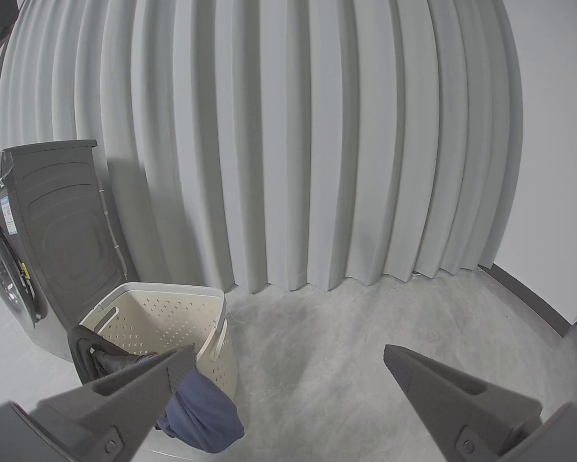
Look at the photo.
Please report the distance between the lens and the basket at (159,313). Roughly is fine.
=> Roughly 55 centimetres
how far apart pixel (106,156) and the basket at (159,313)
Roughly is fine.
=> Roughly 76 centimetres
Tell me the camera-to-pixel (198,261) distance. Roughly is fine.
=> Roughly 100 centimetres
